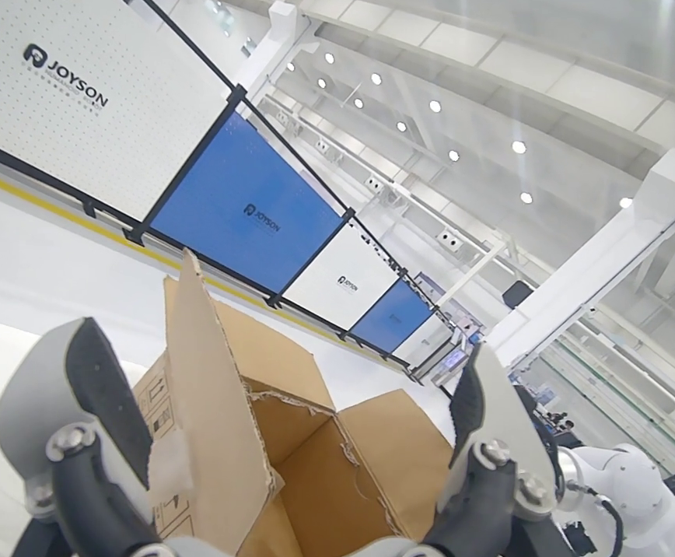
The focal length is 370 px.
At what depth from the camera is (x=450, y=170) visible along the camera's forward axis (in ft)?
23.872

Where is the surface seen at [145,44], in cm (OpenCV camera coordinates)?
(-95.8, -117.4, 185.6)

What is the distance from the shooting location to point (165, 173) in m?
2.287

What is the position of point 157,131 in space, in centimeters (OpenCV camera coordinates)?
(-103.6, -85.5, 212.2)

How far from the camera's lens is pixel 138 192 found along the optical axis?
2.250m

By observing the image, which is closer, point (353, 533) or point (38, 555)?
point (38, 555)

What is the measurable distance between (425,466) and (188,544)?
0.525 metres

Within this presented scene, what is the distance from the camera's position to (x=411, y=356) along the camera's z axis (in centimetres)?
579.0

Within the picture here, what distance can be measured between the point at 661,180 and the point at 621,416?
4066 millimetres

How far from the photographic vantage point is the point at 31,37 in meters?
1.568

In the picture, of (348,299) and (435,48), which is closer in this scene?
(348,299)

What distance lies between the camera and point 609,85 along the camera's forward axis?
16.106 feet

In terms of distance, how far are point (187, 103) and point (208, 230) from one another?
0.877 metres

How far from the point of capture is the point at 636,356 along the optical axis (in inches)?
242.35

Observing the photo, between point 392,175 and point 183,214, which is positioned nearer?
point 183,214

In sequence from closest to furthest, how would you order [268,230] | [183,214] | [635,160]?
[183,214] → [268,230] → [635,160]

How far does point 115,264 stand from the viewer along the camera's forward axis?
1951mm

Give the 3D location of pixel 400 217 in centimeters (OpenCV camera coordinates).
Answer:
(111.3, -108.3, 711.3)

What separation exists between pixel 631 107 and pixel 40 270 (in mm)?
6059

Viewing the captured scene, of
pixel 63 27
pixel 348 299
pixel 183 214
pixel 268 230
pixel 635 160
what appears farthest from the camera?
pixel 635 160

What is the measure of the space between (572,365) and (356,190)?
4.912 meters

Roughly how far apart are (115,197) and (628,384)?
7.822 m

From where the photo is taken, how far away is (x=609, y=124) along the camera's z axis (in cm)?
481.2
